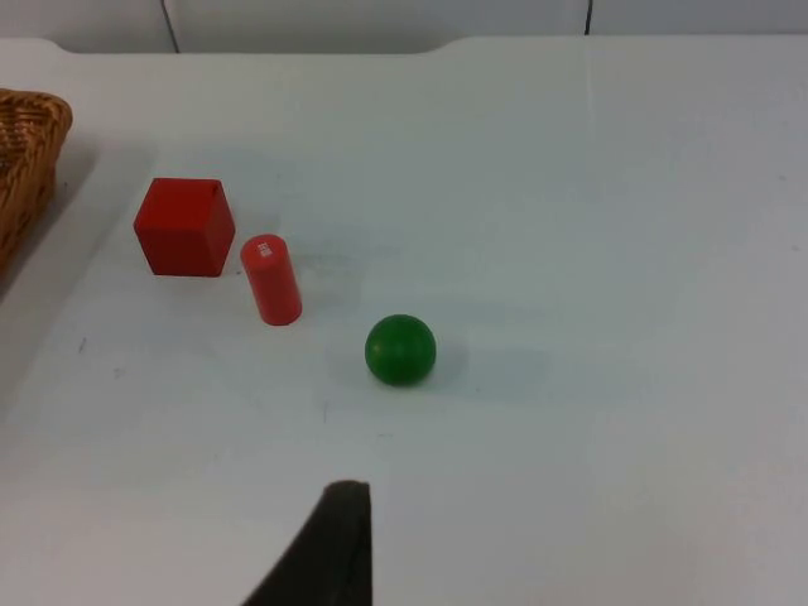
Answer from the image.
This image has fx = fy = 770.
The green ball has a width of 43 mm.
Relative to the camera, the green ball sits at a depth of 455 mm.
